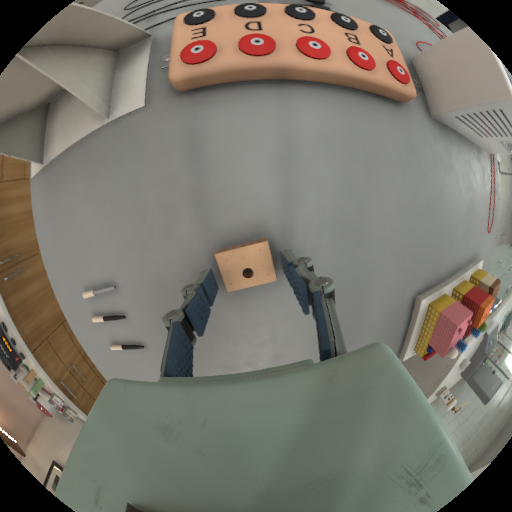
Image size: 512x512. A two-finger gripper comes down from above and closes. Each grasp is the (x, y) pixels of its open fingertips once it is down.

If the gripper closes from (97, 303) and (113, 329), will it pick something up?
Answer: Yes

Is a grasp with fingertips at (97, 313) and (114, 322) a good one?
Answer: No

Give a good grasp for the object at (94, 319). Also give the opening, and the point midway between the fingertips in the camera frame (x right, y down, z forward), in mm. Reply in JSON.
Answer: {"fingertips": [[101, 303], [115, 329]], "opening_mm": 50, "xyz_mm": [-232, 96, 222]}

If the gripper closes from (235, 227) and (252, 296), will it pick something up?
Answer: Yes

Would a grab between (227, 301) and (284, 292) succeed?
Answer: No

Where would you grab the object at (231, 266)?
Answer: [[212, 272], [281, 255]]

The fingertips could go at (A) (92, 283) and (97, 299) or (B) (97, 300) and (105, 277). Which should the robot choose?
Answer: A

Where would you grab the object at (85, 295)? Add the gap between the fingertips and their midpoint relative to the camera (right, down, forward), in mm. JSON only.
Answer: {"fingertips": [[95, 281], [103, 299]], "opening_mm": 30, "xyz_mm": [-230, 50, 207]}

